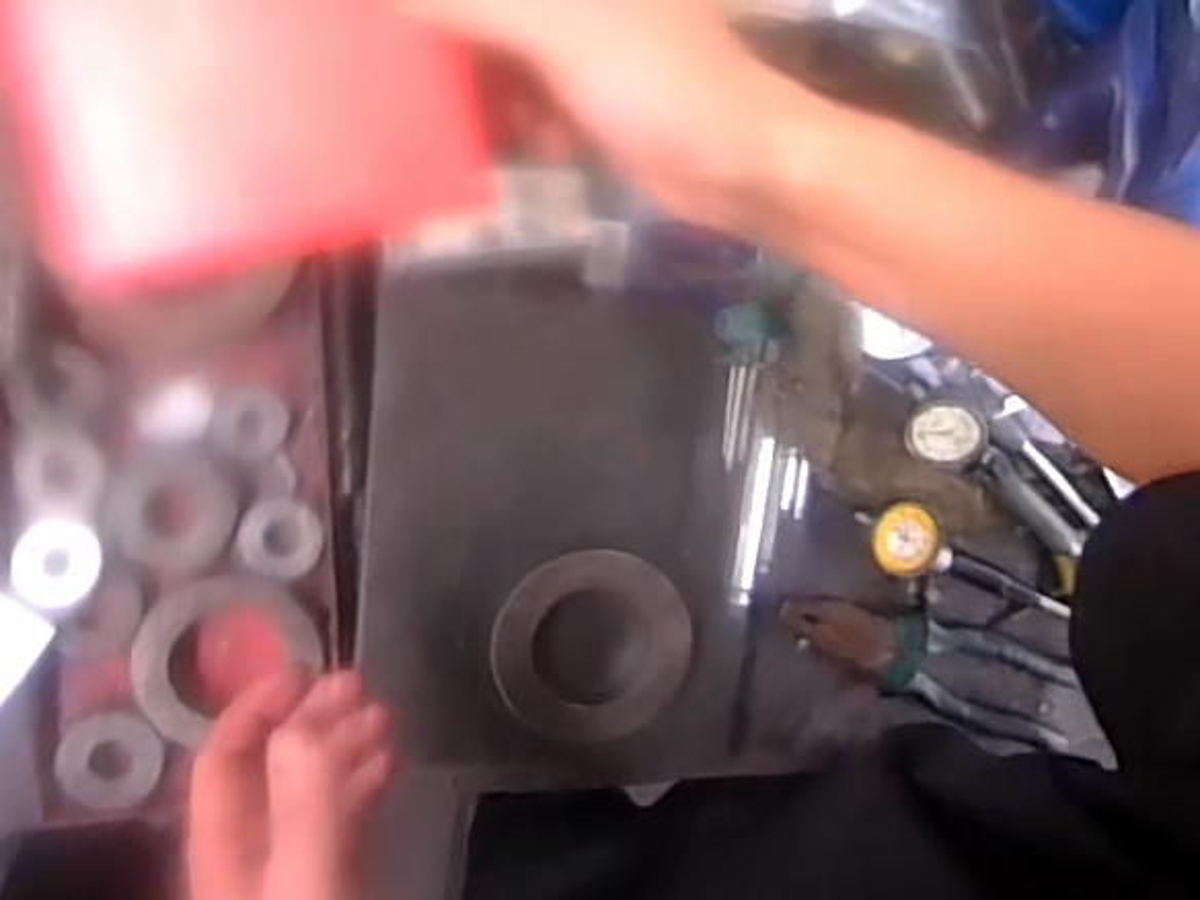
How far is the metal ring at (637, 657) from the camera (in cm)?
57.9
